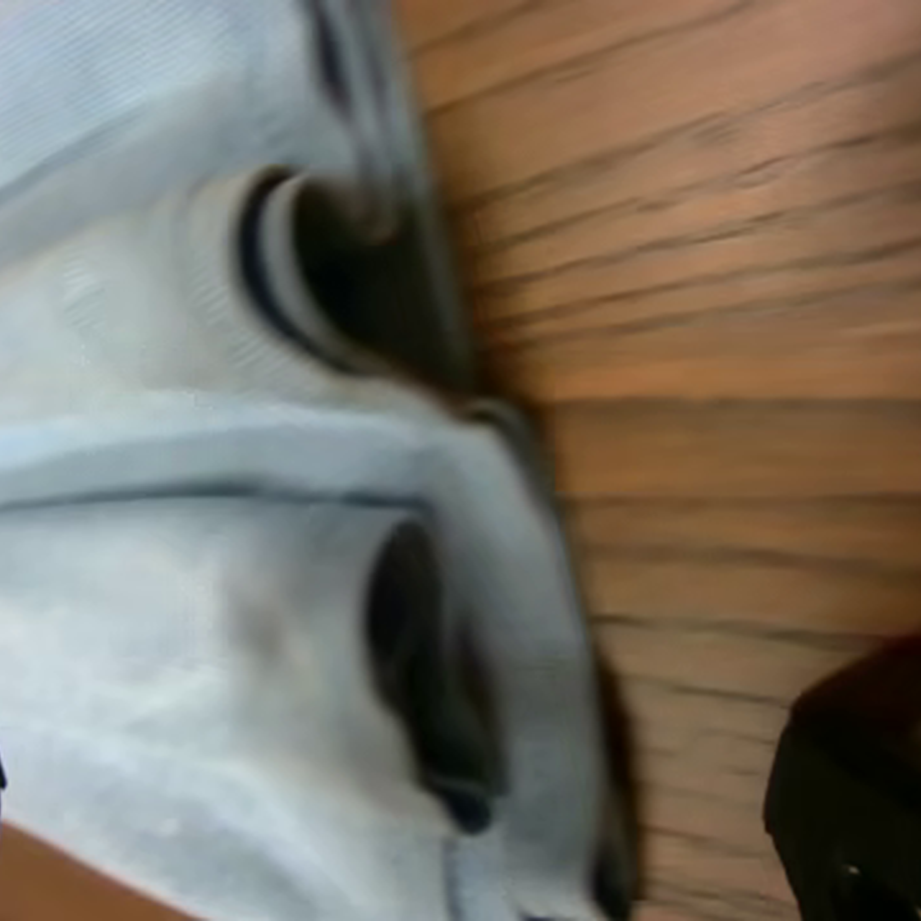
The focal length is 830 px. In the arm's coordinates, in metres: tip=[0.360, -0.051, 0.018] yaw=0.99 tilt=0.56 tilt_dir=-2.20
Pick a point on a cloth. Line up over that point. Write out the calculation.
Cloth: pixel (131, 154)
Where the gripper would land: (475, 655)
Error right in the picture ≈ -0.058 m
Error up in the picture ≈ 0.063 m
Picture right, in the arm's axes = (cos(yaw), sin(yaw)) = (cos(0.99), sin(0.99)) = (0.549, 0.836)
Picture up, in the arm's axes = (-sin(yaw), cos(yaw)) = (-0.836, 0.549)
Move = error right · picture right + error up · picture up = -0.058 · (0.549, 0.836) + 0.063 · (-0.836, 0.549) = (-0.085, -0.014) m
Target = tip + move = (0.360, -0.051) + (-0.085, -0.014) = (0.275, -0.065) m
Distance to move = √((-0.085)² + (-0.014)²) = 0.086 m
Lined up already (within 0.02 m)? 0.086 ≥ 0.02, so no
